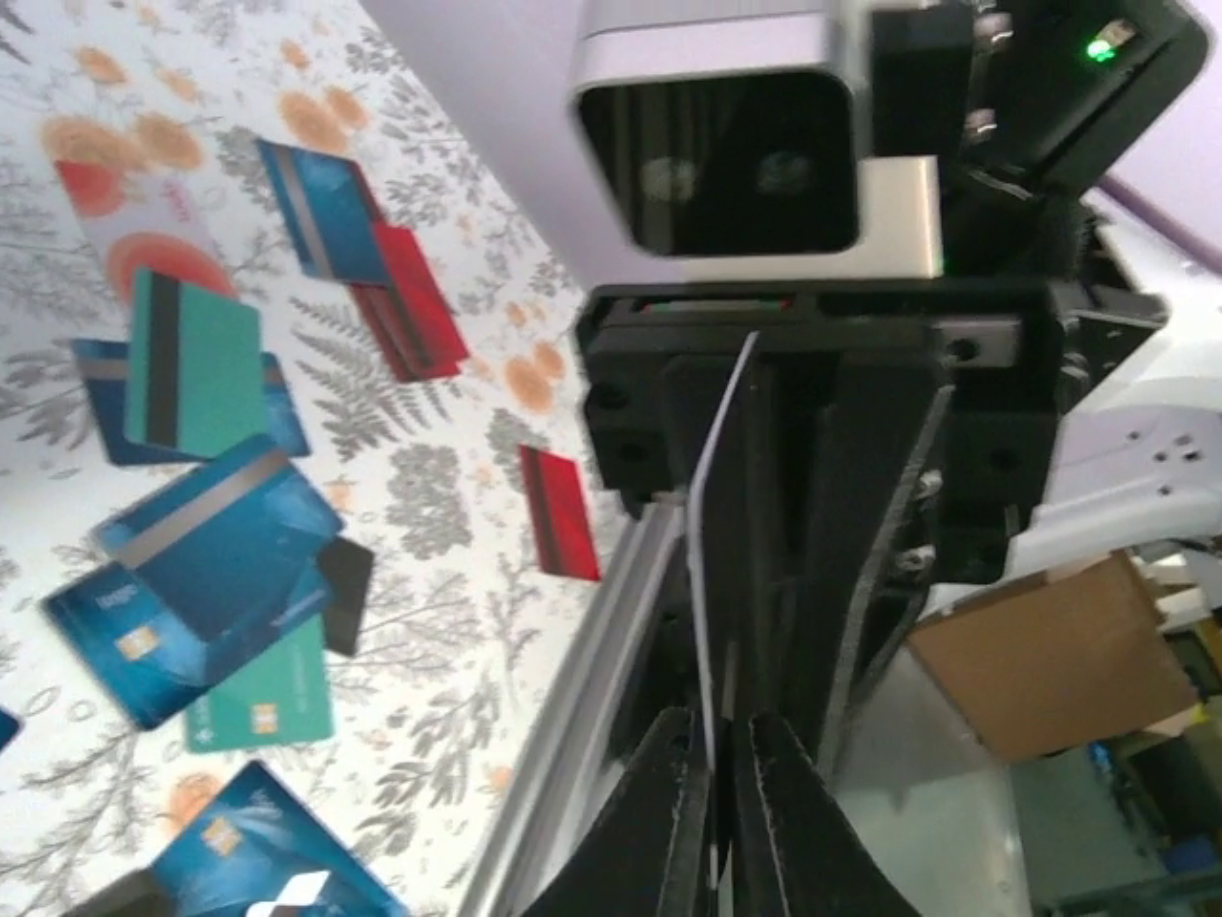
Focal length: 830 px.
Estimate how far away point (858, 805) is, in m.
0.638
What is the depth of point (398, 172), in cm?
52.8
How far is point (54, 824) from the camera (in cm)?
24.0
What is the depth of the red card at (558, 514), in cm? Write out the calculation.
Physical span ≈ 8.2 cm
Opposite edges: (546, 452), (571, 576)
Span in pixels = sqrt((571 - 546)^2 + (576 - 452)^2) = 126 px
Depth = focal length * physical span / span in pixels = 830 * 8.2 / 126 = 54.0 cm
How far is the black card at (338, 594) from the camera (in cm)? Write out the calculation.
Physical span ≈ 4.9 cm
Opposite edges: (329, 647), (348, 540)
Span in pixels = sqrt((348 - 329)^2 + (647 - 540)^2) = 109 px
Depth = focal length * physical span / span in pixels = 830 * 4.9 / 109 = 37.3 cm
